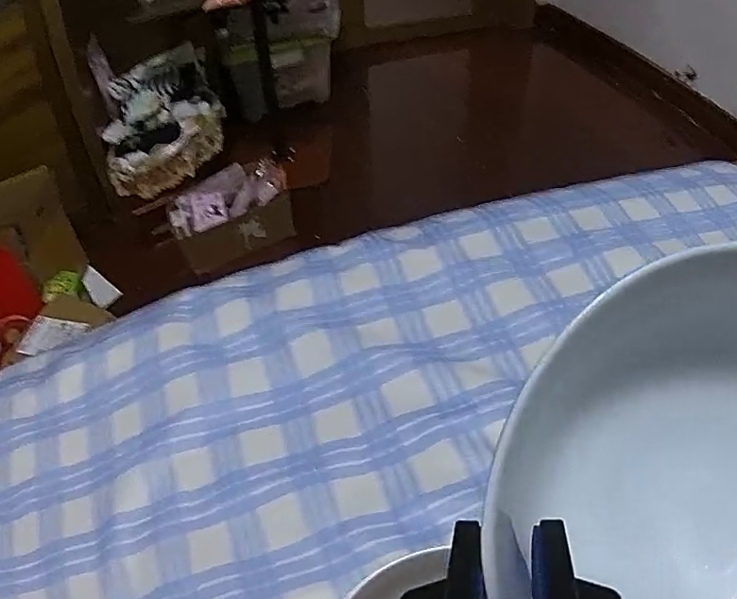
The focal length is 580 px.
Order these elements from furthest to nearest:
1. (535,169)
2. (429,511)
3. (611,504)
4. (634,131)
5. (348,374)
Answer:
(634,131), (535,169), (348,374), (429,511), (611,504)

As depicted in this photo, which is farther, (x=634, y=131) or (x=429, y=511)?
(x=634, y=131)

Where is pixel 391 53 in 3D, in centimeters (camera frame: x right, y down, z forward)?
(4.1, -85.2, 190.2)

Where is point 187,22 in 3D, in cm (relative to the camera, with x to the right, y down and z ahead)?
(-50.5, -72.4, 135.7)

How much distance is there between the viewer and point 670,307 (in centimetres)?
11.8

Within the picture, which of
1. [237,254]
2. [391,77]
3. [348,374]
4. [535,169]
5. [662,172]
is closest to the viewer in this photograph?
[348,374]

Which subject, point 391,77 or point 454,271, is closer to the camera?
point 454,271

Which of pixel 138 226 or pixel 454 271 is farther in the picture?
pixel 138 226

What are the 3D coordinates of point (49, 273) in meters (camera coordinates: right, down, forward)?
(-0.654, -0.075, 1.058)

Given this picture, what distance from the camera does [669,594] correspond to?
11.7 cm

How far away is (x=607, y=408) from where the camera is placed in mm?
128

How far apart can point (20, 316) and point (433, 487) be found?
0.903 metres

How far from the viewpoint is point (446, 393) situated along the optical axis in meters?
0.367

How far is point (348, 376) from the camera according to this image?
39.2cm

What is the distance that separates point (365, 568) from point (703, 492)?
219 millimetres

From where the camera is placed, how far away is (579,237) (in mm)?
452

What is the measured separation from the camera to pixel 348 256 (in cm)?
47.3

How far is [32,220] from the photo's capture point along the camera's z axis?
3.300 ft

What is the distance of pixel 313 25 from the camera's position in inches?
55.11

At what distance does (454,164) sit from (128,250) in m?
0.788

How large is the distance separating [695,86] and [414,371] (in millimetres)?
1522

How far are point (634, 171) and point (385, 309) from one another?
116.1 centimetres

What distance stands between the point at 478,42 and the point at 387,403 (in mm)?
1902
